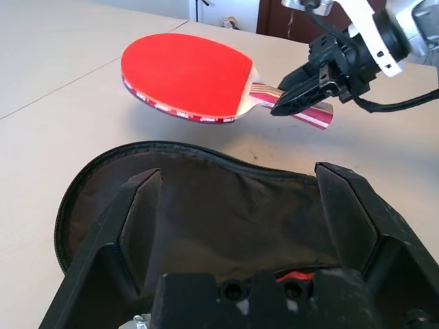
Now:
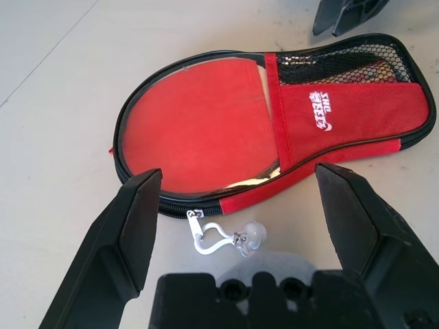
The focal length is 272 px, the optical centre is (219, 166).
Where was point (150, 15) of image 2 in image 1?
[138, 100]
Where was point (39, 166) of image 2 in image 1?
out of view
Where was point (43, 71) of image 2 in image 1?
[16, 123]
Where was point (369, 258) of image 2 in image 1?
on the gripper
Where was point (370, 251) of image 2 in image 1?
on the gripper
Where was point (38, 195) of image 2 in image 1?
out of view
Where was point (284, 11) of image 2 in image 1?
[254, 128]
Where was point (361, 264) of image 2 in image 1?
on the gripper
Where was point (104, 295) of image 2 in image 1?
on the gripper
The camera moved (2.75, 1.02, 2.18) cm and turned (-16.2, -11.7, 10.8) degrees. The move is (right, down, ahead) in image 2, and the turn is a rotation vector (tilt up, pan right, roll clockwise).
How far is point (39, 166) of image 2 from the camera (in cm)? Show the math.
Match in image 1: out of view, so can't triangulate
Depth ≈ 27.8 cm
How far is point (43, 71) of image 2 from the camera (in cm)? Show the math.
Match in image 1: (16, 123)
Lens distortion: small
Corrected for the turn = (16, 123) rotated by (16.2, 11.7, -10.8) degrees = (72, 82)
Disparity in x = 72 - 43 = 29 px
Pixels from centre = 72 - 219 = -147 px
Depth = (focal length * move right - pixels from centre * move ahead) / disparity = (272 * 2.75 - (-147) * 2.18) / 29 = (748 - (-320.46)) / 29 = 1068.46 / 29 = 36.8 cm
